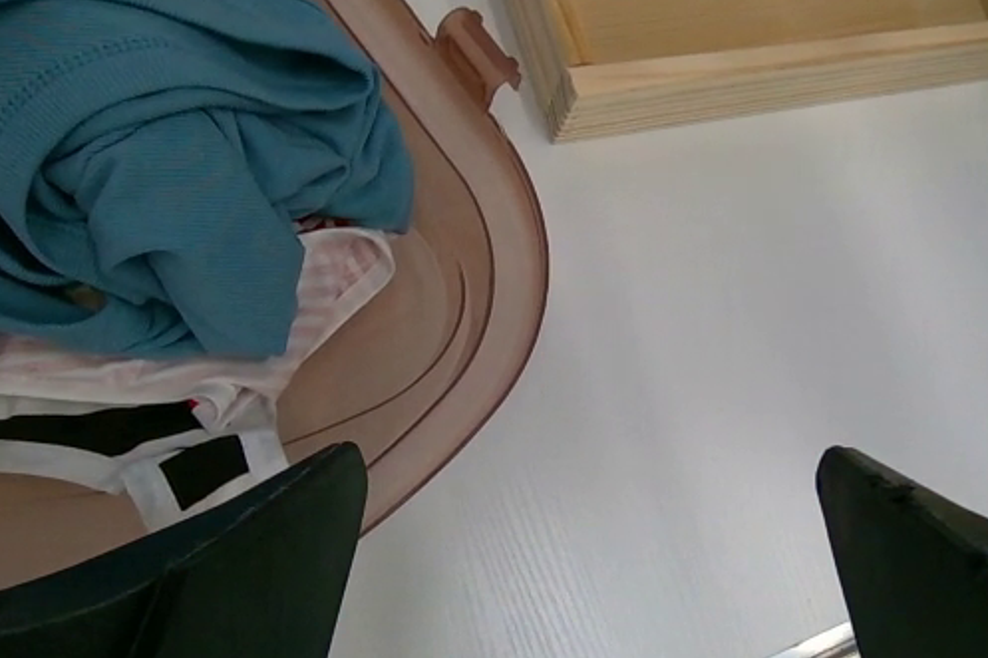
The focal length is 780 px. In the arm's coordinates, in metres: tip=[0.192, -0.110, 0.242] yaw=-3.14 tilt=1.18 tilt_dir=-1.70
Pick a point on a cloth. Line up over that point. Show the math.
Cloth: pixel (169, 108)
Where the gripper would land: (449, 535)
Offset right in the image ≈ -0.113 m
Offset up in the image ≈ 0.118 m
Image right, in the arm's axes = (cos(yaw), sin(yaw)) = (cos(-3.14), sin(-3.14)) = (-1.000, -0.002)
Image up, in the arm's axes = (-sin(yaw), cos(yaw)) = (0.002, -1.000)
Move = offset right × image right + offset up × image up = -0.113 × (-1.000, -0.002) + 0.118 × (0.002, -1.000) = (0.113, -0.118) m
New position = tip + move = (0.192, -0.110) + (0.113, -0.118) = (0.305, -0.228) m
Distance to move = √(0.113² + (-0.118)²) = 0.163 m
Lined up before moving (within 0.02 m)? 0.163 ≥ 0.02, so no
